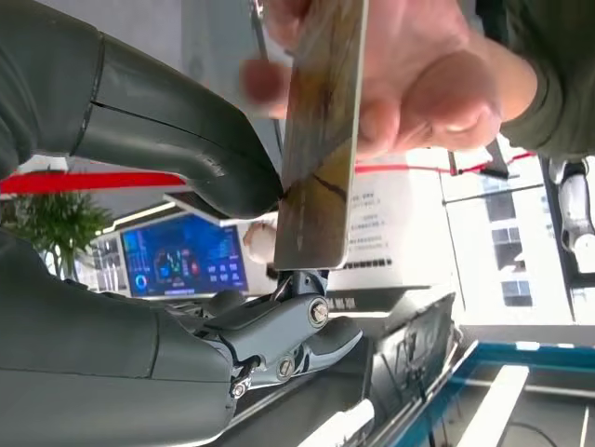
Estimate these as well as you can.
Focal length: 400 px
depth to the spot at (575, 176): 155.0 centimeters
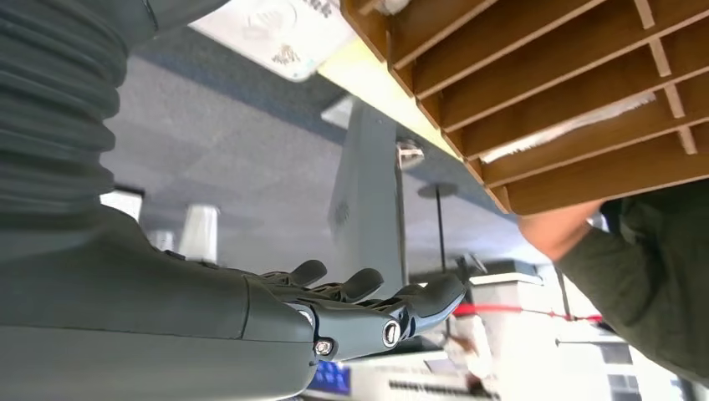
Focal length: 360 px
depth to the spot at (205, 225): 288.5 centimeters
